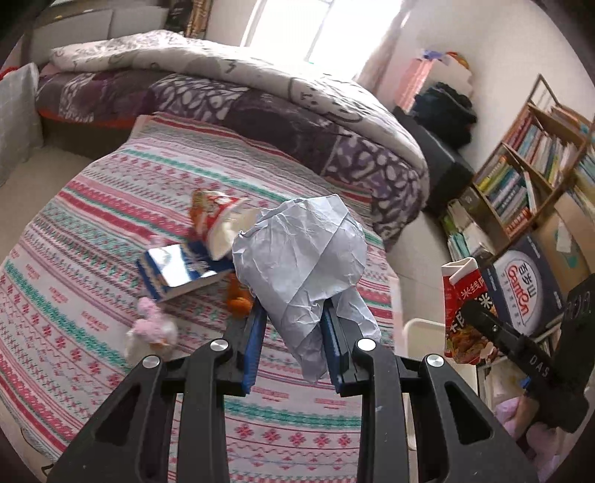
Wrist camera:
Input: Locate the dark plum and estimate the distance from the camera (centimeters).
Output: There isn't a dark plum in this view.
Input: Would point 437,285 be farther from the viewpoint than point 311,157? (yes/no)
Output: Yes.
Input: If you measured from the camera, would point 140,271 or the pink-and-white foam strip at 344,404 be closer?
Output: I don't see the pink-and-white foam strip anywhere in the frame.
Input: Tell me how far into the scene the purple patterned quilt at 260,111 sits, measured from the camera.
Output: Roughly 46.3 cm from the viewpoint.
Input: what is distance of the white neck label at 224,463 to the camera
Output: I can't spot any white neck label.
